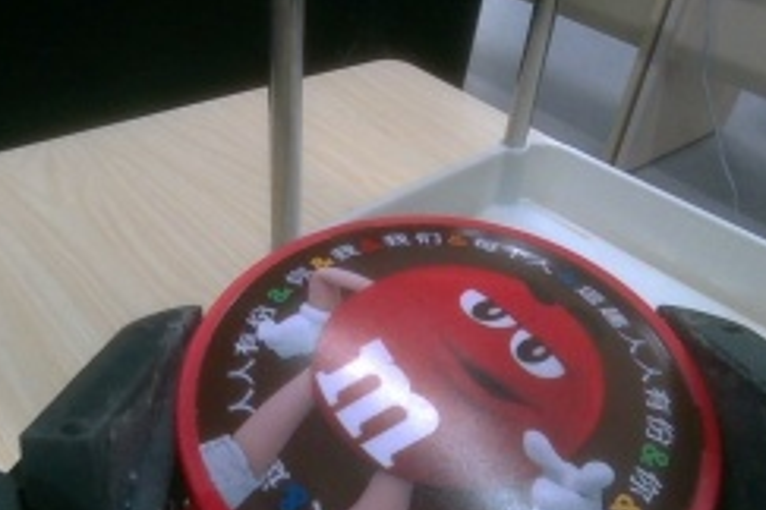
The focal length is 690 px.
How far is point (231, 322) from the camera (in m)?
0.090
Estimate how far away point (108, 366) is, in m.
0.078
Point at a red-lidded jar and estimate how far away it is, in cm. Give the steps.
Pixel: (452, 432)
Edges: (181, 448), (717, 448)
Apparent size = 717 - 181 = 536 px
True size ≈ 6.3 cm
Distance = focal length × true size / apparent size = 690 × 6.3 / 536 = 8.1 cm
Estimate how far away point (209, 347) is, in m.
0.087
